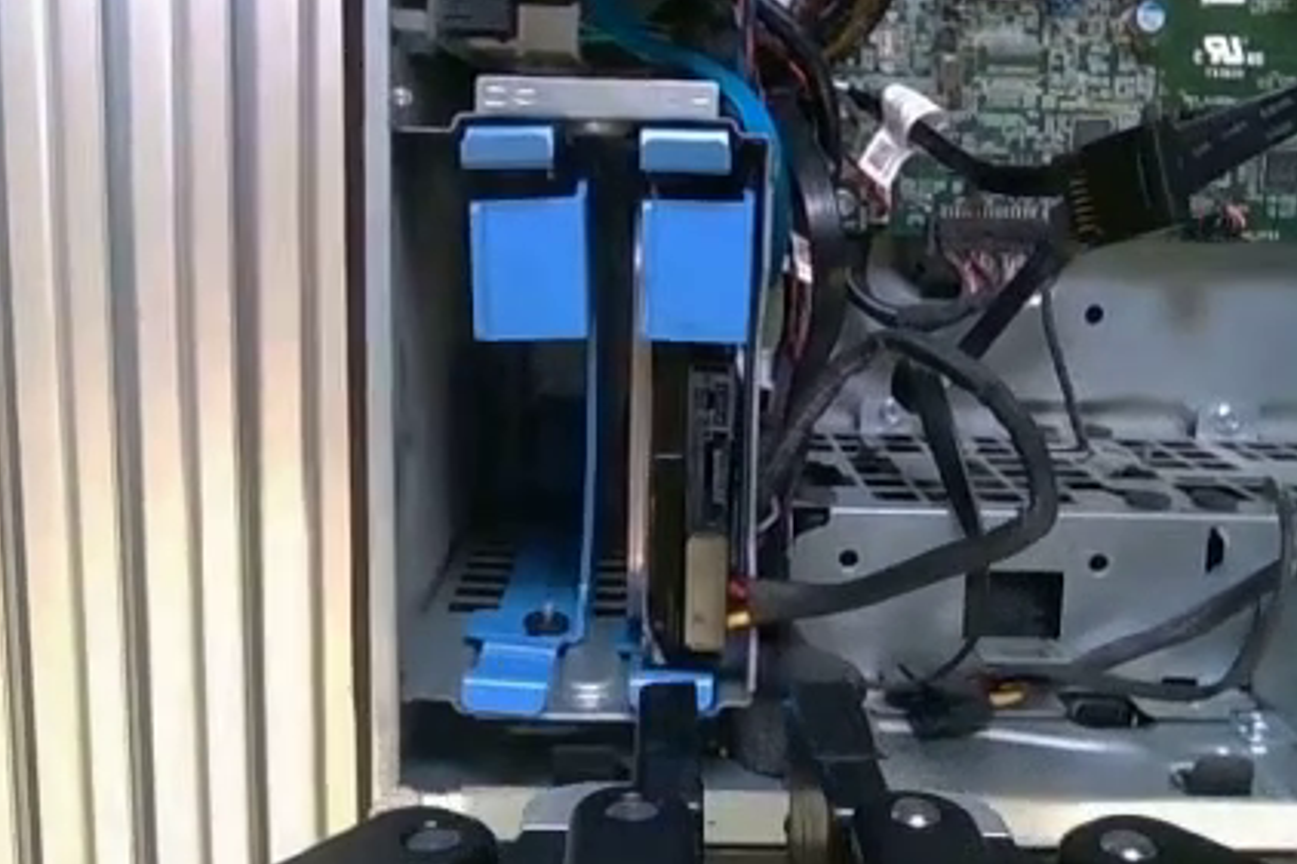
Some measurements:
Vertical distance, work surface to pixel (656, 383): 15 cm
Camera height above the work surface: 38 cm
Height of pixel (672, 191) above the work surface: 15 cm
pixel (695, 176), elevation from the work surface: 15 cm
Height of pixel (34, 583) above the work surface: 0 cm
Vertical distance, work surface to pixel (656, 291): 15 cm
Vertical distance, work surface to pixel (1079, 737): 12 cm
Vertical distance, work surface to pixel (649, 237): 16 cm
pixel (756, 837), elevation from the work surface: 17 cm
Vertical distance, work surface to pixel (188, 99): 0 cm
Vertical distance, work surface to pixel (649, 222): 16 cm
